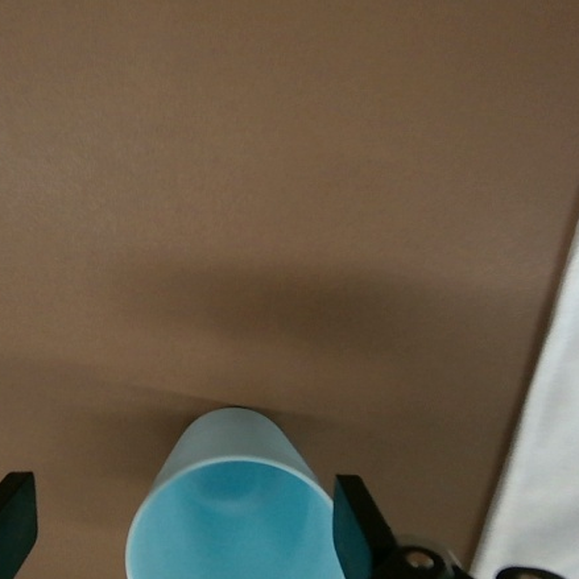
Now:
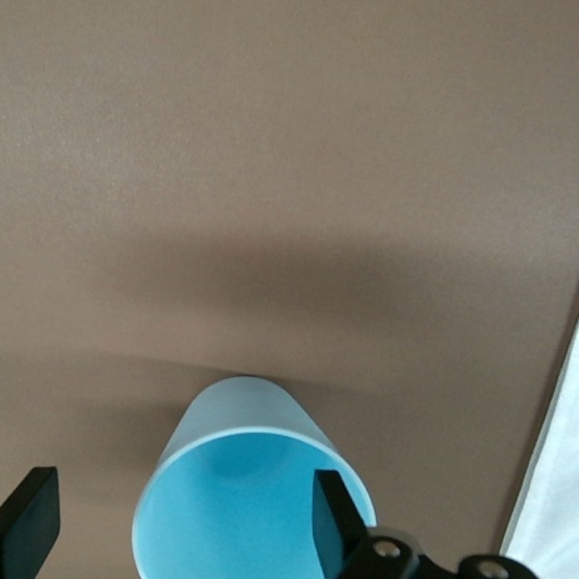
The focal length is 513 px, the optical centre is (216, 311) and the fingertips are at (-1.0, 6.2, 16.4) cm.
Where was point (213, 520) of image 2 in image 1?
[204, 545]
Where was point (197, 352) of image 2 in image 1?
[193, 379]
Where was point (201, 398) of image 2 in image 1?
[195, 426]
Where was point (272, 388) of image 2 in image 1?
[262, 420]
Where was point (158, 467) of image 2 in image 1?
[151, 492]
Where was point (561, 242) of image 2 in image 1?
[528, 277]
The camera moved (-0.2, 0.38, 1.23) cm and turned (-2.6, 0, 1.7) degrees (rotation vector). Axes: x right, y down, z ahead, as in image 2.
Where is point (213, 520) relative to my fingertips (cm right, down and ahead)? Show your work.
Same point in image 1: (204, 545)
Lens distortion: small
With the camera's turn undone = (204, 545) rotated by (2.6, 0, -1.7) degrees = (211, 518)
Parallax in x = 211 - 213 = -2 px, too small to triangulate
Depth by eye ≈ 20.4 cm
Right of the camera = (x - centre x) × depth / focal length = (213 - 216) × 20.4 / 513 = -0.1 cm
Down from the camera = (y - centre y) × depth / focal length = (520 - 311) × 20.4 / 513 = 8.3 cm
From the fingertips = (right, down, depth) - fingertips = (-0.1, 8.3, 20.4) - (-1.0, 6.2, 16.4) = (0.9, 2.1, 4.0) cm
If I closed now, would that point be between the fingertips? no
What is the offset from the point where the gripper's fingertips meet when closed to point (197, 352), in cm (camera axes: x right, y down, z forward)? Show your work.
Same point in image 1: (193, 379)
Lens distortion: small
With the camera's turn undone = (193, 379) rotated by (2.6, 0, -1.7) degrees = (195, 356)
Parallax in y = 356 - 352 = 4 px, too small to triangulate
Depth by eye ≈ 23.2 cm
Right of the camera = (x - centre x) × depth / focal length = (197 - 216) × 23.2 / 513 = -0.9 cm
Down from the camera = (y - centre y) × depth / focal length = (352 - 311) × 23.2 / 513 = 1.9 cm
From the fingertips = (right, down, depth) - fingertips = (-0.9, 1.9, 23.2) - (-1.0, 6.2, 16.4) = (0.1, -4.3, 6.8) cm
If I closed now, would that point be between the fingertips? no
